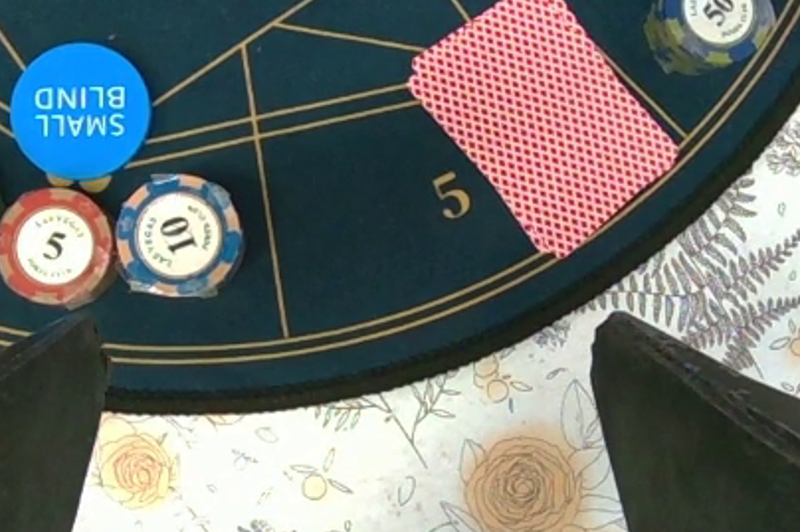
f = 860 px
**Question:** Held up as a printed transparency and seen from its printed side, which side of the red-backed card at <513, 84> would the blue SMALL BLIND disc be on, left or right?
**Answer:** left

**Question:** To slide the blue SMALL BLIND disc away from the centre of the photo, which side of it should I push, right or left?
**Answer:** right

